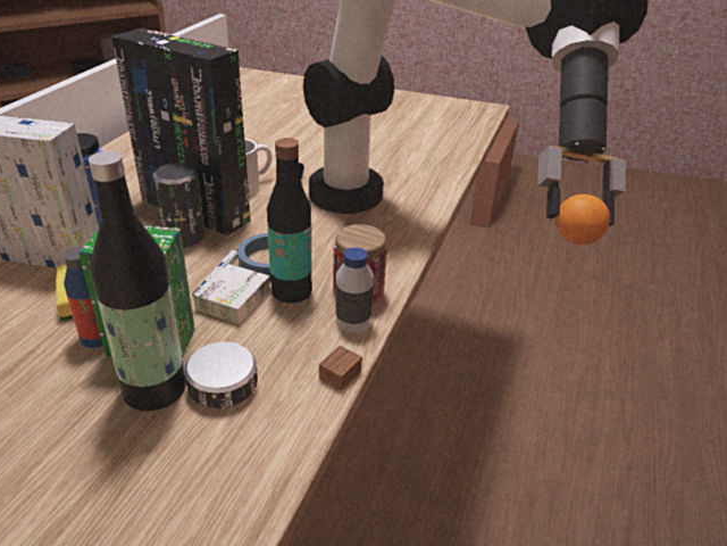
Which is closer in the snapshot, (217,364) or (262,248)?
(217,364)

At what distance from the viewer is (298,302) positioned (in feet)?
2.937

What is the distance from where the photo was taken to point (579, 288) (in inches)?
91.59

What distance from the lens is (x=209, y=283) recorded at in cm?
87.6

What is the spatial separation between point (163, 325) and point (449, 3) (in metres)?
0.576

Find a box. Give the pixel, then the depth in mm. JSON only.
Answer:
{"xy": [30, 187], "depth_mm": 859}

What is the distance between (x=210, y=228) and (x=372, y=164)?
1.252 feet

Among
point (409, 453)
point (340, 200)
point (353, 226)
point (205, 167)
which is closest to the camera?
point (353, 226)

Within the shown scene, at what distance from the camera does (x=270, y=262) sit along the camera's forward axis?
2.856 ft

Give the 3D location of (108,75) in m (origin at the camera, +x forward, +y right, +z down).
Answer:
(1.324, -0.548, -0.424)

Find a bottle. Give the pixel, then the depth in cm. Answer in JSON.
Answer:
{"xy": [289, 228], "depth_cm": 82.2}

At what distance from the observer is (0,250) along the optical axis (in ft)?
3.085

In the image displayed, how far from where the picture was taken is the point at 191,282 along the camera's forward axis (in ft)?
3.031

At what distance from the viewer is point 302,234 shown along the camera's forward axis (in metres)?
0.836

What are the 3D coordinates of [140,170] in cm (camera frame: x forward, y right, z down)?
(107.7, -38.9, -17.9)

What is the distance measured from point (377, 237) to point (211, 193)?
12.07 inches

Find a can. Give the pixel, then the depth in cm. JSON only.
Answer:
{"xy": [180, 201], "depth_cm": 94.6}

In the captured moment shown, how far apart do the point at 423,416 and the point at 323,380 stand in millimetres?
1077

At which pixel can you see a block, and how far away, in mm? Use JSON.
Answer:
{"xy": [340, 367], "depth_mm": 757}

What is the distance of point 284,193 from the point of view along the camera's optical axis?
80.5 centimetres
